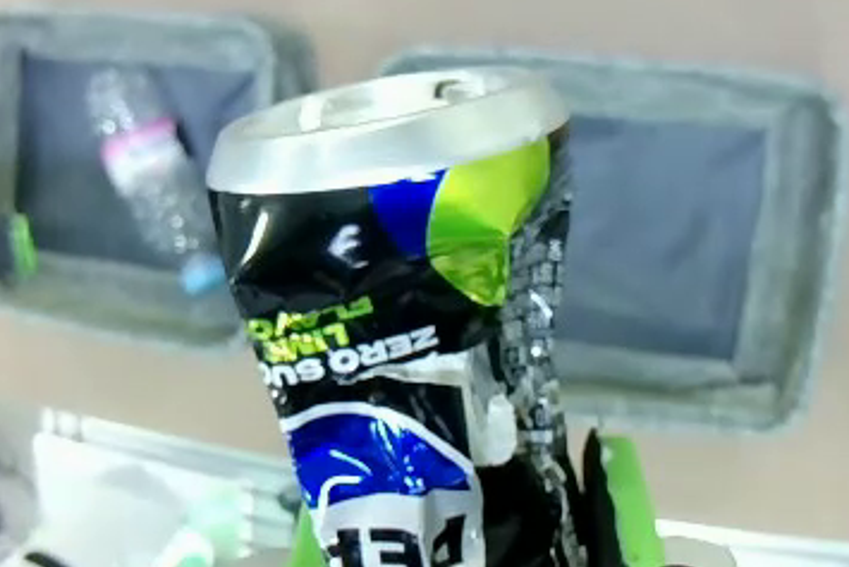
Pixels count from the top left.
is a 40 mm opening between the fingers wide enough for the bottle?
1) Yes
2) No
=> 2
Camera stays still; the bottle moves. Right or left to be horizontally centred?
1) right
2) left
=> 1
